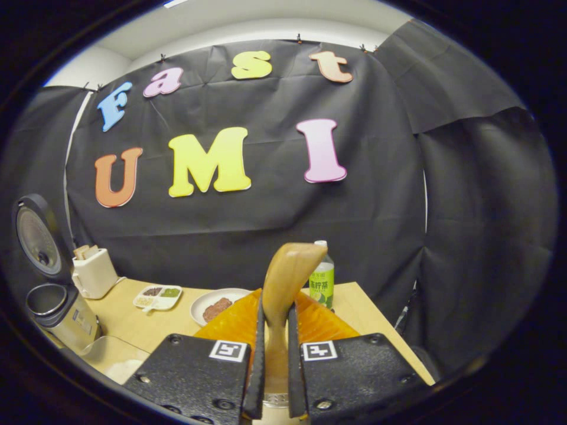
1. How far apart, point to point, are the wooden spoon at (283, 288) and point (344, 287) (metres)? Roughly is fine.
around 0.52 metres
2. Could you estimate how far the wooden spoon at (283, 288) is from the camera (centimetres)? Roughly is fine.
around 10 centimetres
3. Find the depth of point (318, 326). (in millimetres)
around 87 millimetres
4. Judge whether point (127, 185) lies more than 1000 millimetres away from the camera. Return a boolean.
false
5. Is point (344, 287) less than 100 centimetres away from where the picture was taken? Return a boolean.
true
